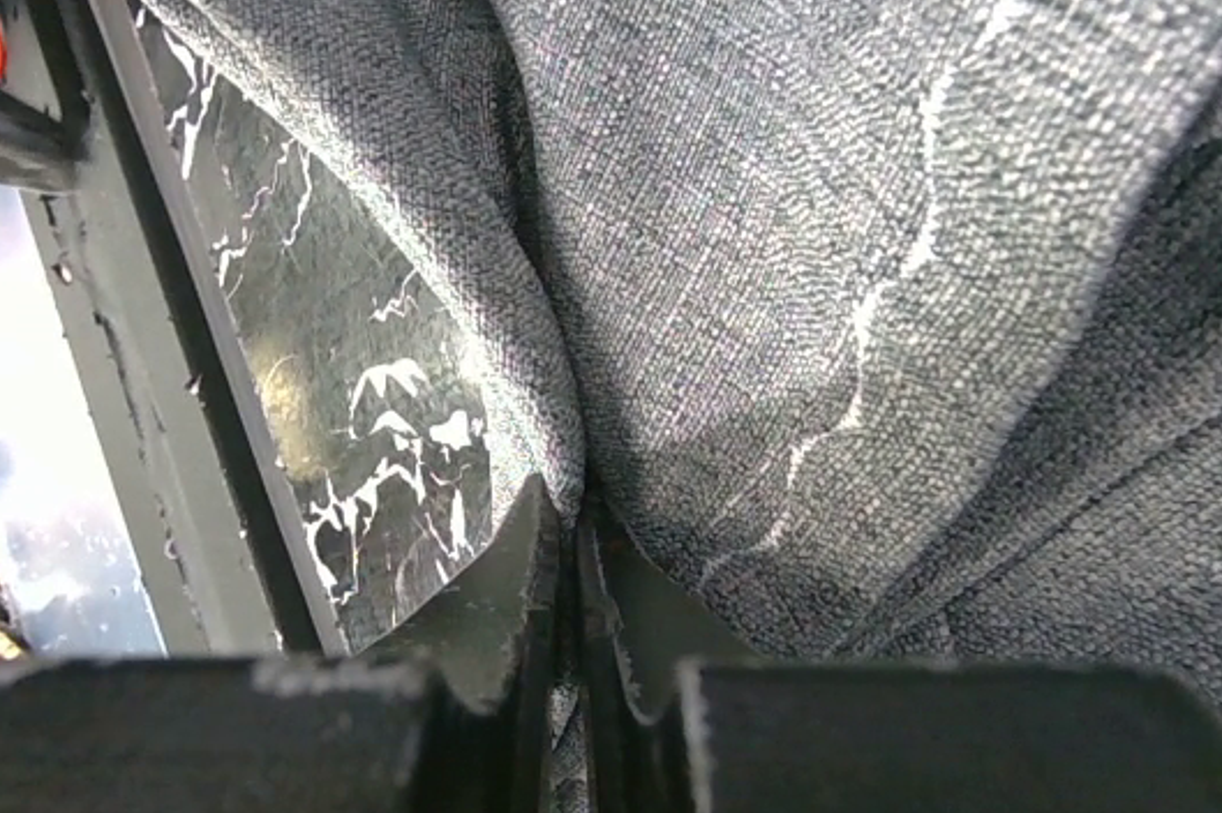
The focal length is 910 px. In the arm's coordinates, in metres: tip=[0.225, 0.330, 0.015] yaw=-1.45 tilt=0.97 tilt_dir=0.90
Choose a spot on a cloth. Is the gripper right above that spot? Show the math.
Cloth: at (839, 167)
Where the gripper would land: (569, 501)
Gap right in the image: about 0.048 m
Gap up in the image: about 0.054 m
Image right, in the arm's axes = (cos(yaw), sin(yaw)) = (cos(-1.45), sin(-1.45)) = (0.121, -0.993)
Image up, in the arm's axes = (-sin(yaw), cos(yaw)) = (0.993, 0.121)
Move = gap right * image right + gap up * image up = 0.048 * (0.121, -0.993) + 0.054 * (0.993, 0.121) = (0.059, -0.041) m
Target = tip + move = (0.225, 0.330) + (0.059, -0.041) = (0.284, 0.289) m
Length of the move = sqrt(0.059^2 + (-0.041)^2) = 0.072 m
Lined up (within 0.02 m)? 0.072 >= 0.02, so no
